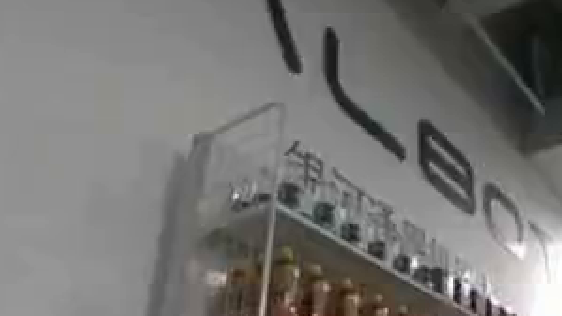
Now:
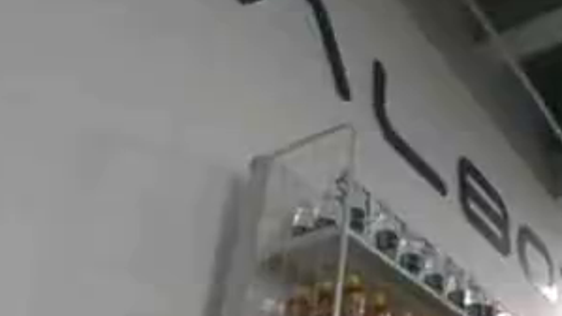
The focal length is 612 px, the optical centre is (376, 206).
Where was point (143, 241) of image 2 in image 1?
[82, 223]
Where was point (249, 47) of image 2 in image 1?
[188, 23]
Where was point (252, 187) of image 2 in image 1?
[194, 164]
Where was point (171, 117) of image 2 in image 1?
[107, 98]
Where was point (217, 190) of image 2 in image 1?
[158, 169]
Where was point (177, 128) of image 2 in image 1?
[114, 109]
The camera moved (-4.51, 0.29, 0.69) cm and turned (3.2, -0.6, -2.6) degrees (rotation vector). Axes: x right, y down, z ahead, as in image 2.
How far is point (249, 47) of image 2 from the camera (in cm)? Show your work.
In image 1: (188, 23)
Lens distortion: small
With the camera's turn undone = (188, 23) rotated by (-3.2, 0.6, 2.6) degrees = (205, 52)
Shift in x = 205 - 249 = -44 px
Pixels from centre = 205 - 376 = -171 px
Depth = (focal length × move right - pixels from centre × move ahead) / shift = (612 × (-4.51) - (-171) × 0.69) / (-44) = (-2760.12 - (-117.99)) / (-44) = -2642.13 / (-44) = 60.0 cm
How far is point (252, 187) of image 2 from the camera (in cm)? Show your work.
In image 1: (194, 164)
Lens distortion: small
With the camera's turn undone = (194, 164) rotated by (-3.2, 0.6, 2.6) degrees = (203, 190)
Shift in x = 203 - 252 = -49 px
Pixels from centre = 203 - 376 = -173 px
Depth = (focal length × move right - pixels from centre × move ahead) / shift = (612 × (-4.51) - (-173) × 0.69) / (-49) = (-2760.12 - (-119.37)) / (-49) = -2640.75 / (-49) = 53.9 cm
